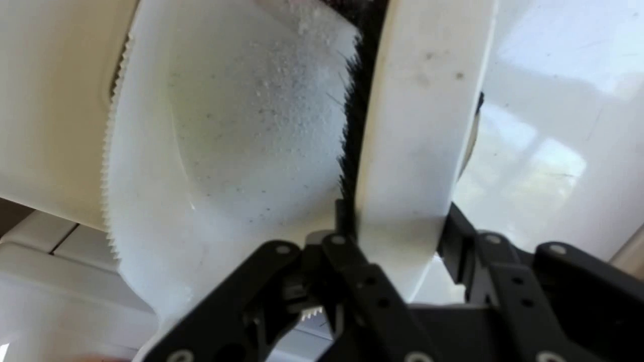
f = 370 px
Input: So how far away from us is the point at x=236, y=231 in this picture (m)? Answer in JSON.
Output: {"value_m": 0.273}
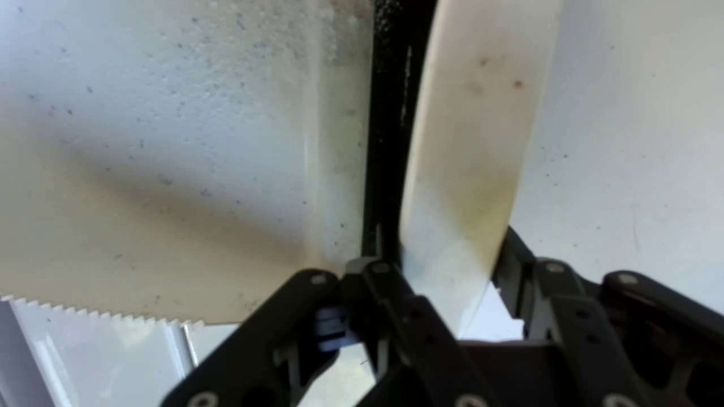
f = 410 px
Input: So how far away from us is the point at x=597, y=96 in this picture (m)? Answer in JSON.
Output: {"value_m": 0.197}
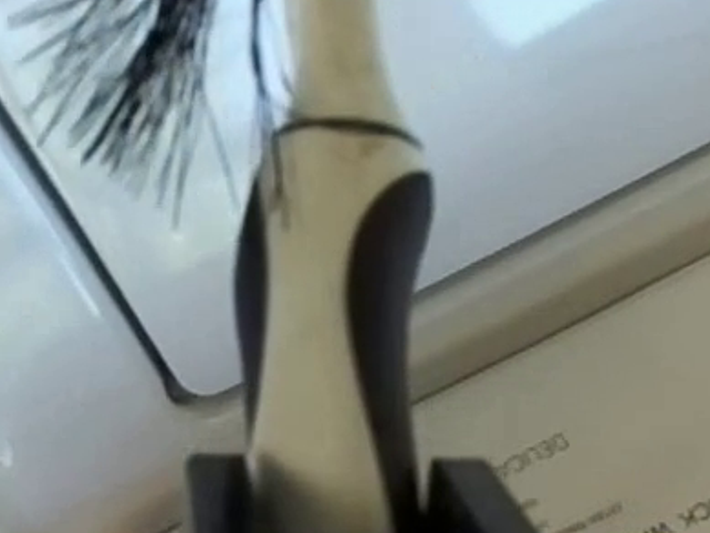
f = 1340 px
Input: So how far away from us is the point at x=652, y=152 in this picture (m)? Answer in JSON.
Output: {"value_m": 0.469}
